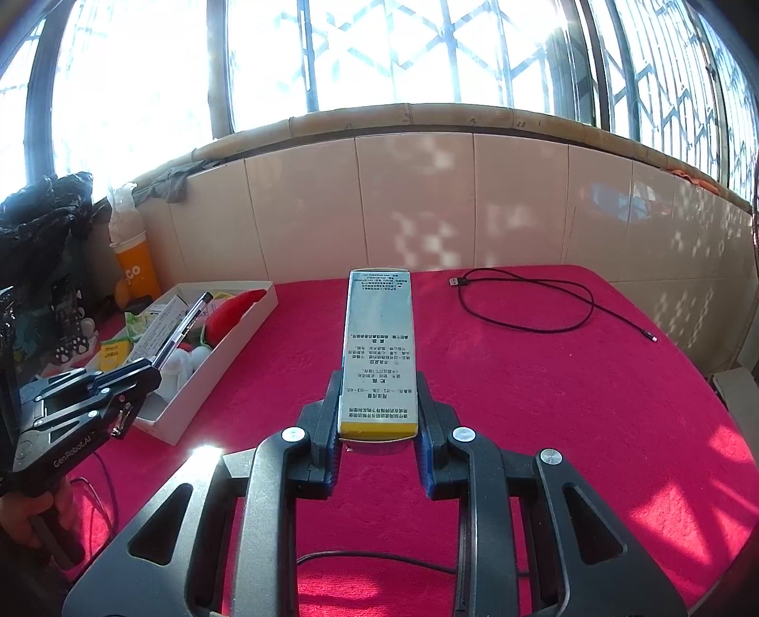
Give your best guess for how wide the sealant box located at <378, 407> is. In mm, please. 24 mm wide.
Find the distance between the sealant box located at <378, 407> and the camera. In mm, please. About 86 mm from the camera.
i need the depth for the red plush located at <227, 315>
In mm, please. 340 mm from the camera.
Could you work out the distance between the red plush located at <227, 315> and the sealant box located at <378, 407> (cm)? Estimated: 31.8 cm.
